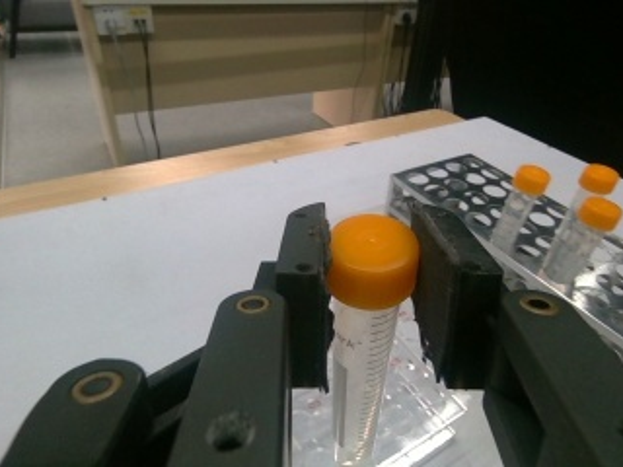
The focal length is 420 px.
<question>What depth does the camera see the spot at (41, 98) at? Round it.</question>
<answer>about 2.58 m</answer>
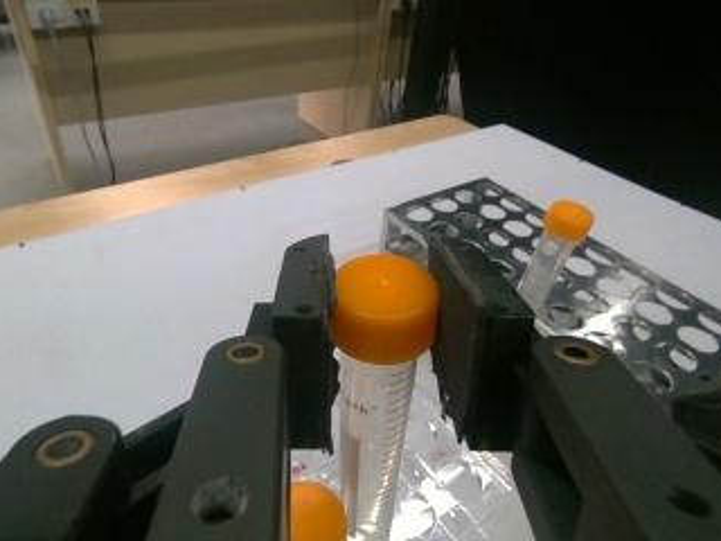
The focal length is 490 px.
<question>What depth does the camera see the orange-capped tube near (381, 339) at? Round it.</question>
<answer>about 0.09 m</answer>
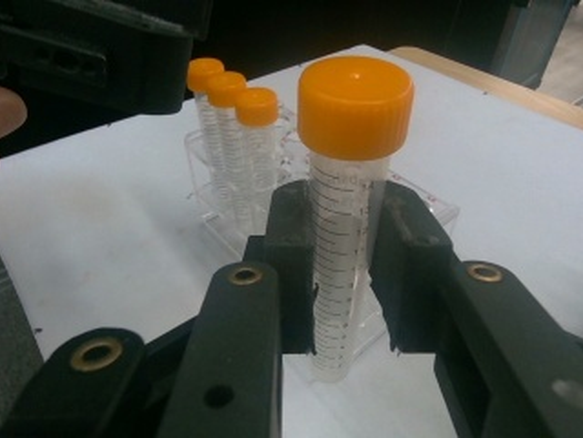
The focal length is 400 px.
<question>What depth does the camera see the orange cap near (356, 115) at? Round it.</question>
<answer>about 0.06 m</answer>
